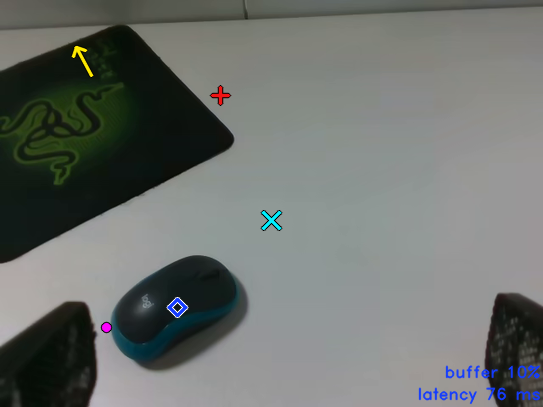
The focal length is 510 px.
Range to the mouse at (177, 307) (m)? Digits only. 0.371
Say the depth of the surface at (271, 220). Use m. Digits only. 0.456
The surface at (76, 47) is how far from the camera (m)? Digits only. 0.638
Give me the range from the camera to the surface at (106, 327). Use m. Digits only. 0.405
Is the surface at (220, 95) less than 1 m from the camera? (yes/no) yes
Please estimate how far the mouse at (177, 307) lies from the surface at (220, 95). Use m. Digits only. 0.279
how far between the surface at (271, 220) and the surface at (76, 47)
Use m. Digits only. 0.365
